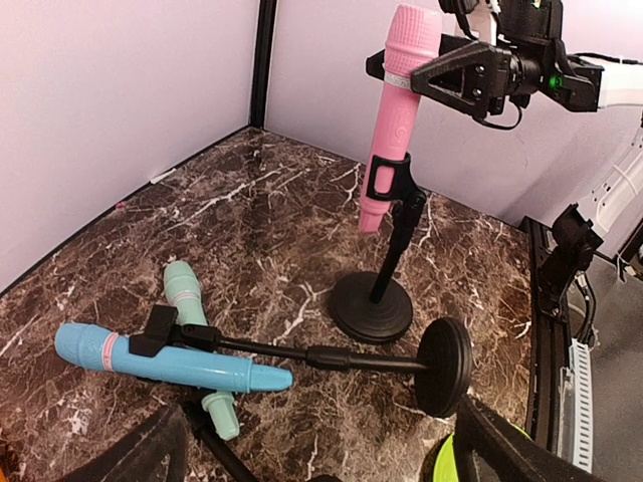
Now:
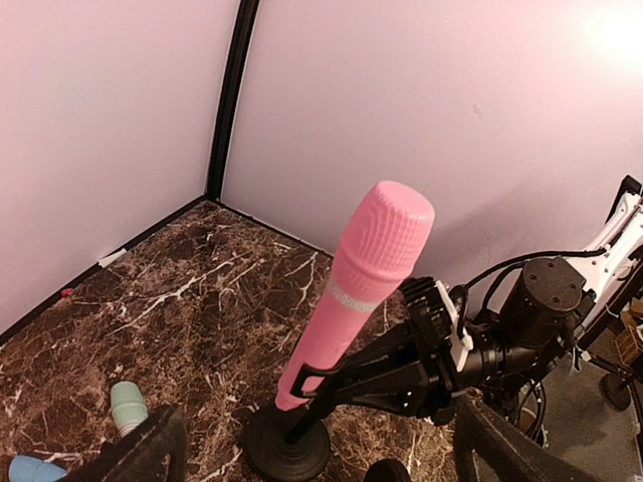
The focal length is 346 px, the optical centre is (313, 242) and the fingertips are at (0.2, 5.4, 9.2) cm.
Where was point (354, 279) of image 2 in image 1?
[397, 60]
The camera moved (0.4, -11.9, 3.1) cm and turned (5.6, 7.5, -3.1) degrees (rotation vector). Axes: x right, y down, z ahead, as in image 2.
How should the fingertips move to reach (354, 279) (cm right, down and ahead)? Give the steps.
In image 1: (397, 60)
Lens distortion: too large to triangulate
Depth: about 18.1 cm
Right of the camera = (x - centre x) * depth / focal length = (354 - 313) * 18.1 / 346 = 2.1 cm
Down from the camera = (y - centre y) * depth / focal length = (279 - 242) * 18.1 / 346 = 1.9 cm
Offset = (right, down, depth) - fingertips = (2.1, 1.9, 18.1) - (0.2, 5.4, 9.2) = (1.9, -3.5, 8.9) cm
Between the fingers? no
